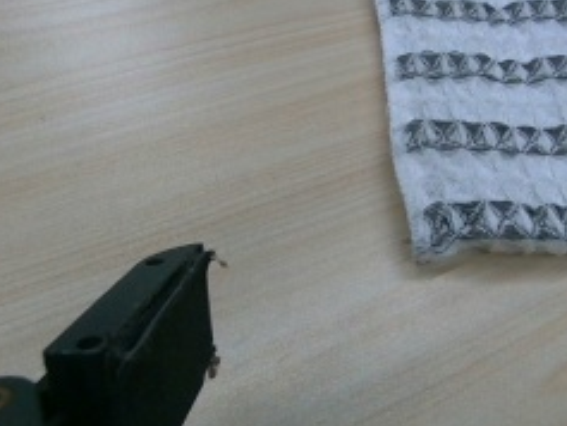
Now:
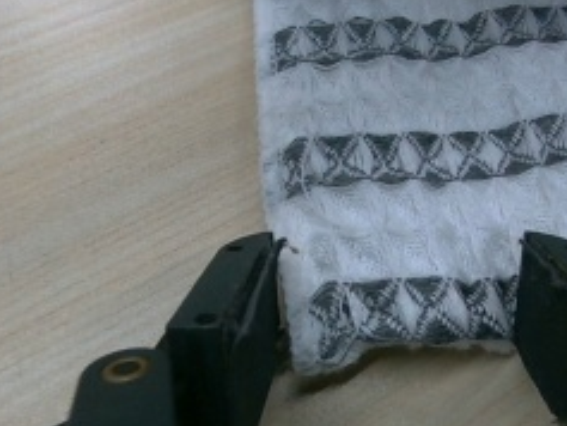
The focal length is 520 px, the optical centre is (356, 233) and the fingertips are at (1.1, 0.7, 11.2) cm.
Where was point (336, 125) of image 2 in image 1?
[441, 114]
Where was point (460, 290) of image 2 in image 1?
[527, 211]
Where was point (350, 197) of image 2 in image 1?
[451, 157]
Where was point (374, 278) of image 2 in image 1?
[468, 200]
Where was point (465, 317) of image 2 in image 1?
[530, 226]
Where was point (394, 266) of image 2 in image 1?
[481, 195]
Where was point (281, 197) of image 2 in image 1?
[403, 150]
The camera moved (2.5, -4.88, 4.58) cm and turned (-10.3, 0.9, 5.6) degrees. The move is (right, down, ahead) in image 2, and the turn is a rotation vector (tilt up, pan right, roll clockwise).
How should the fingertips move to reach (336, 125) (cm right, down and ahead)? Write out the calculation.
Same point in image 1: (441, 114)
Lens distortion: small
Without the rotation = (441, 114) rotated by (10.3, -0.9, -5.6) degrees = (420, 3)
Parallax in y = 3 − 125 = -122 px
Pixels from centre = 3 − 233 = -230 px
Depth = (focal length × move down − pixels from centre × move ahead) ÷ parallax = (520 × (-4.88) − (-230) × 4.58) ÷ (-122) = (-2537.6 − (-1053.4)) ÷ (-122) = -1484.2 ÷ (-122) = 12.2 cm
Right of the camera = (x − centre x) × depth ÷ focal length = (336 − 356) × 12.2 ÷ 520 = -0.5 cm
Down from the camera = (y − centre y) × depth ÷ focal length = (125 − 233) × 12.2 ÷ 520 = -2.5 cm
From the fingertips = (right, down, depth) − fingertips = (-0.5, -2.5, 12.2) − (1.1, 0.7, 11.2) = (-1.6, -3.2, 1.0) cm
Would the fingertips close on that exact spot? no
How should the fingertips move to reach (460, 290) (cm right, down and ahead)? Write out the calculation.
Same point in image 1: (527, 211)
Lens distortion: small
Without the rotation = (527, 211) rotated by (10.3, -0.9, -5.6) degrees = (515, 99)
Parallax in y = 99 − 290 = -191 px
Pixels from centre = 99 − 233 = -134 px
Depth = (focal length × move down − pixels from centre × move ahead) ÷ parallax = (520 × (-4.88) − (-134) × 4.58) ÷ (-191) = (-2537.6 − (-613.72)) ÷ (-191) = -1923.88 ÷ (-191) = 10.1 cm
Right of the camera = (x − centre x) × depth ÷ focal length = (460 − 356) × 10.1 ÷ 520 = 2.0 cm
Down from the camera = (y − centre y) × depth ÷ focal length = (290 − 233) × 10.1 ÷ 520 = 1.1 cm
From the fingertips = (right, down, depth) − fingertips = (2.0, 1.1, 10.1) − (1.1, 0.7, 11.2) = (0.9, 0.4, -1.1) cm
Would the fingertips close on that exact spot? yes
